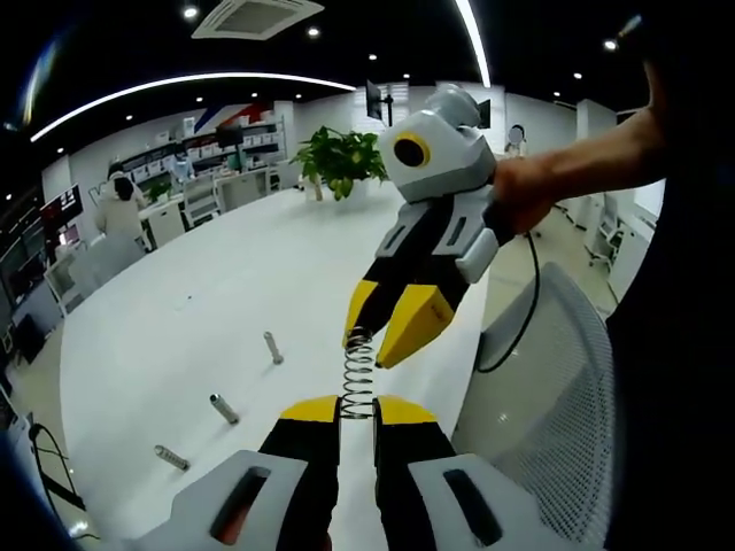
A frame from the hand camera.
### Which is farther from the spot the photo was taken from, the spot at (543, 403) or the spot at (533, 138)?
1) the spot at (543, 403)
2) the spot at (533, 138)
2

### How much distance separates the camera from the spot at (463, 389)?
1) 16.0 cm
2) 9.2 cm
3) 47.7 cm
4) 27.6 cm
4

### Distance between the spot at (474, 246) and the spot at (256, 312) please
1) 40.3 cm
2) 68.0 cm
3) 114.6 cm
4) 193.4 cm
1

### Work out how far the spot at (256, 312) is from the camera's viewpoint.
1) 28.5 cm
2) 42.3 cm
2

